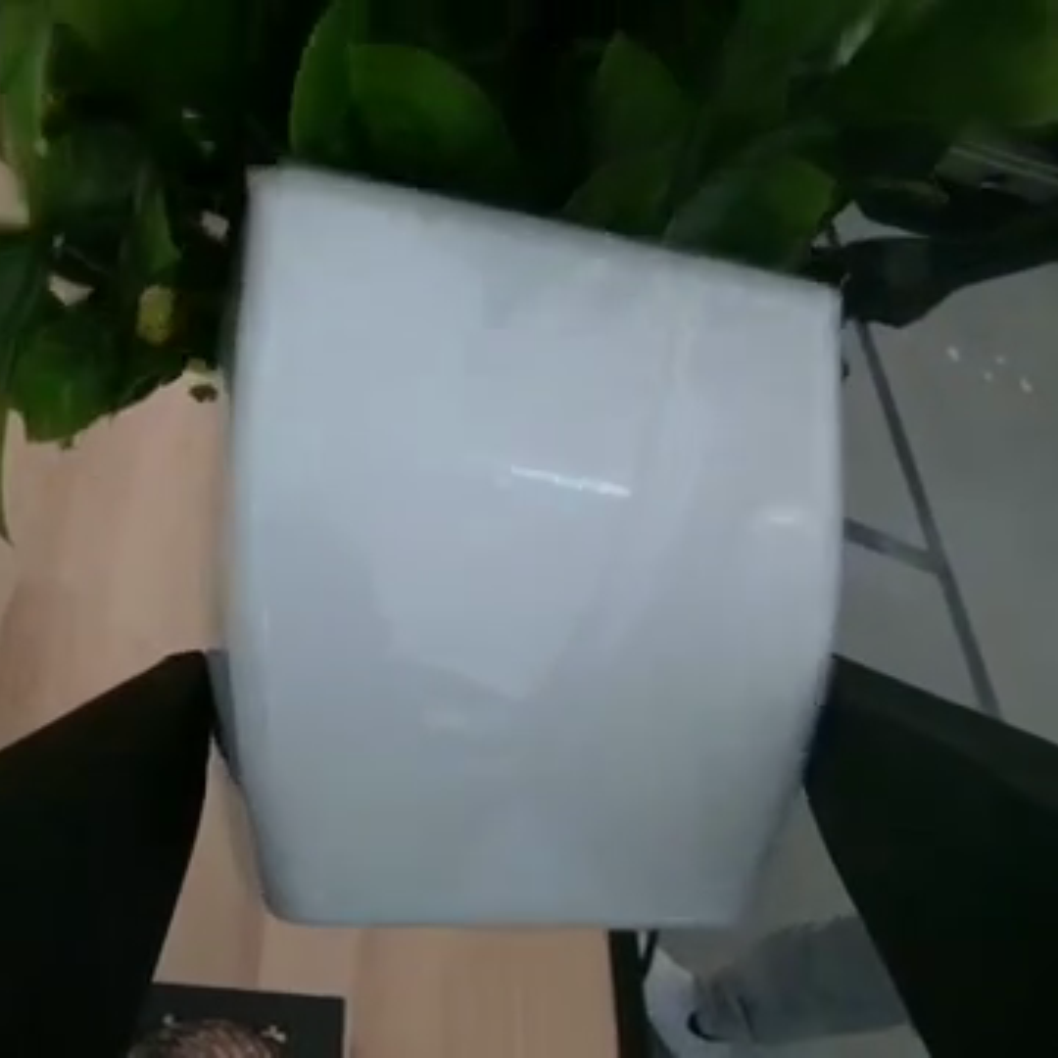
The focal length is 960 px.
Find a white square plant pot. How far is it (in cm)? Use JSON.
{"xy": [539, 480], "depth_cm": 8.8}
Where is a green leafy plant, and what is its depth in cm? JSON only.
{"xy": [689, 121], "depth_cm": 9.7}
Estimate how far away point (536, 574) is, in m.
0.09
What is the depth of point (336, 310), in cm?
8.7
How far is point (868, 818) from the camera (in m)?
0.09
